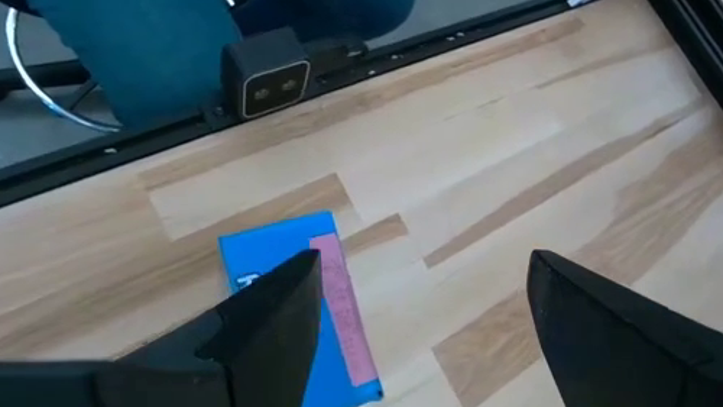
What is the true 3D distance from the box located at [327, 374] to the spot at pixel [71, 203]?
roughly 7.9 inches
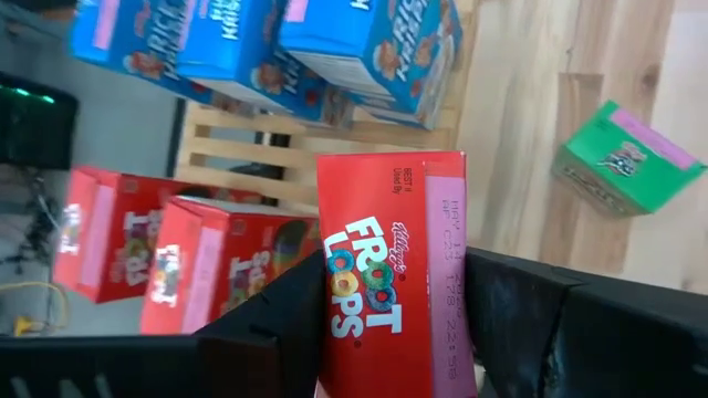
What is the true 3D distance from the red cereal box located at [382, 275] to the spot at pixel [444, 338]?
roughly 0.8 inches
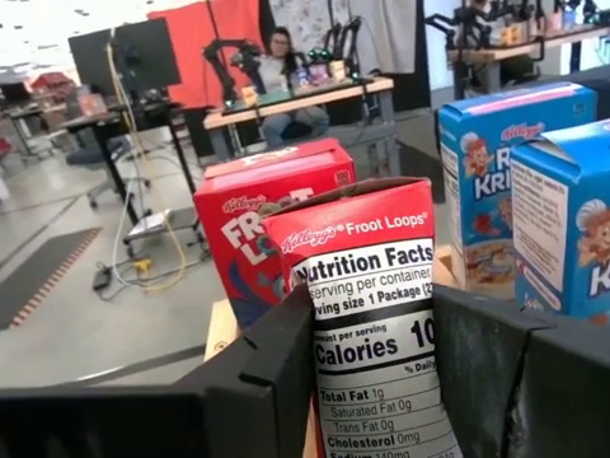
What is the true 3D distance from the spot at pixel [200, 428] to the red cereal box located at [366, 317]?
roughly 2.4 inches
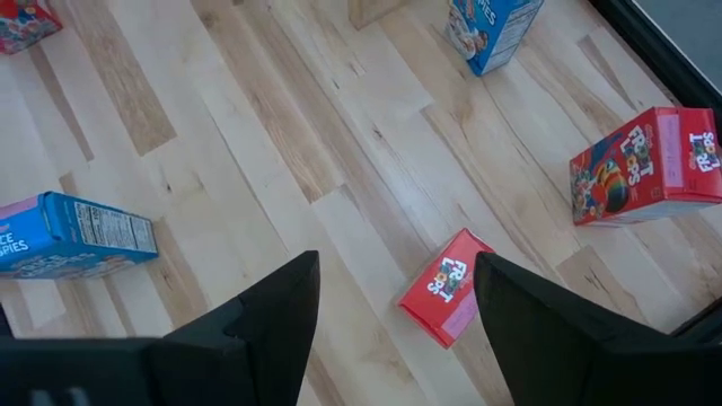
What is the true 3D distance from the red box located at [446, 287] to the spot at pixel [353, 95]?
roughly 10.2 inches
